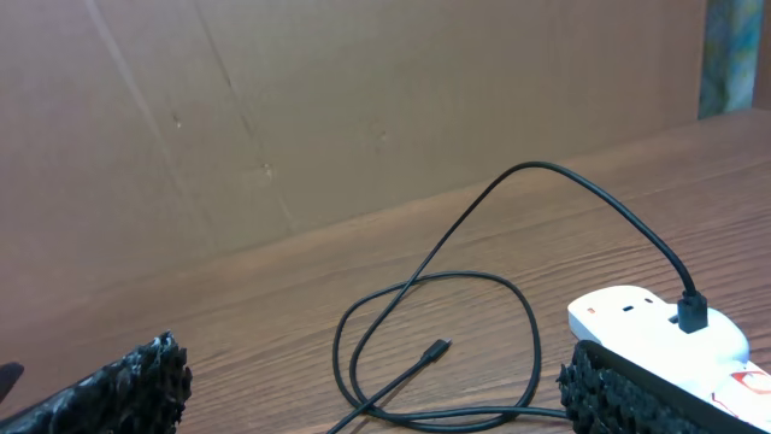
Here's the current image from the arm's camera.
Could you tell me how far to the left or right the white adapter is from the fingers?
Options: right: 17.3 cm | left: 17.3 cm
right: 17.3 cm
How far forward until the jaws are level with the white adapter?
Options: 32.8 cm | 15.7 cm
15.7 cm
